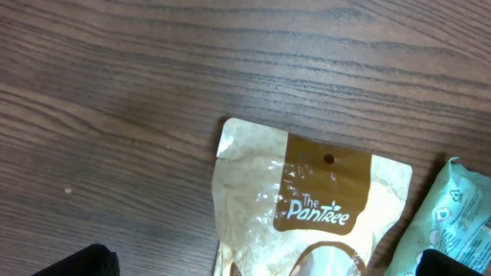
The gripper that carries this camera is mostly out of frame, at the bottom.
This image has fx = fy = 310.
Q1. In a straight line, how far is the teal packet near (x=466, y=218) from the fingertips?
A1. Around 20.9 cm to the teal packet near (x=466, y=218).

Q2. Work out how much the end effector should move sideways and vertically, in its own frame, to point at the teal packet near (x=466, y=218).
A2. Shift 15.4 cm to the right and 7.5 cm down.

